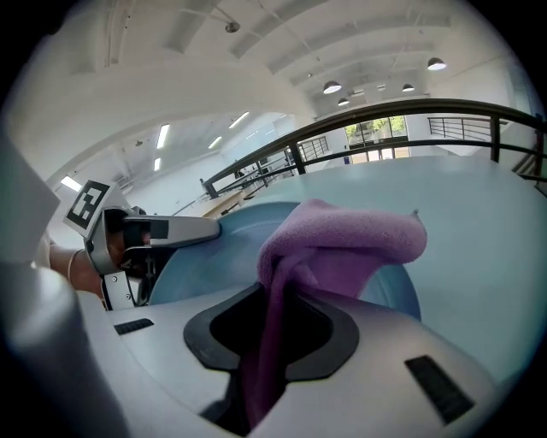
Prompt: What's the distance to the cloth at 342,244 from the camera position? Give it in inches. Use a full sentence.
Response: From where the picture was taken, the cloth at 342,244 is about 3.4 inches away.

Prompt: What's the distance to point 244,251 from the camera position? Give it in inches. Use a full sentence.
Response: From where the picture was taken, point 244,251 is about 5.6 inches away.

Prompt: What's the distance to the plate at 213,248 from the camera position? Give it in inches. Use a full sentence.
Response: From where the picture was taken, the plate at 213,248 is about 5.6 inches away.

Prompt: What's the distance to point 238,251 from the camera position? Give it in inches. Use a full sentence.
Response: From where the picture was taken, point 238,251 is about 5.6 inches away.

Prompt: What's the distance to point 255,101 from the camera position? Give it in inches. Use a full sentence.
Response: From where the picture was taken, point 255,101 is about 97.3 inches away.

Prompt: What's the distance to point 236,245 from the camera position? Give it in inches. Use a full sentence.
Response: From where the picture was taken, point 236,245 is about 5.6 inches away.

